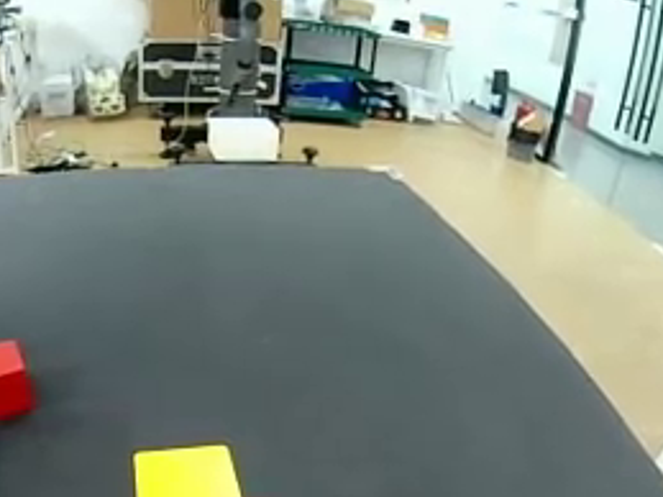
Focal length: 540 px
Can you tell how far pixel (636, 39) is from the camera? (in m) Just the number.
3.29
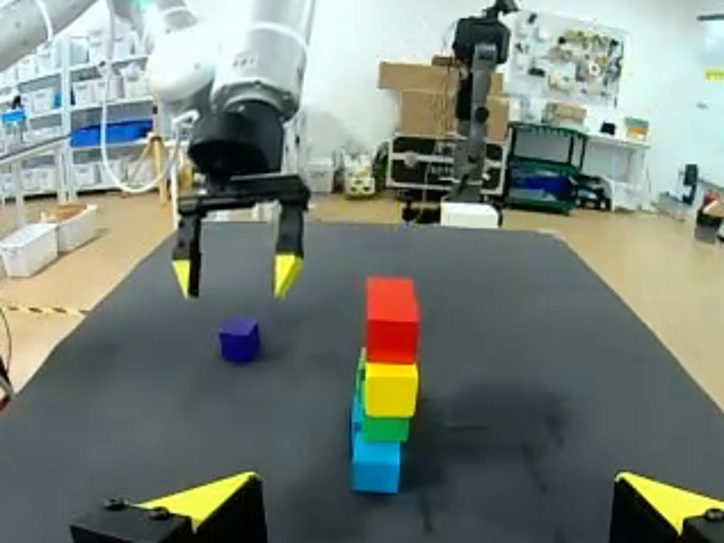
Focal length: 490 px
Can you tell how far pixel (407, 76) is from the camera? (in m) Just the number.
3.96
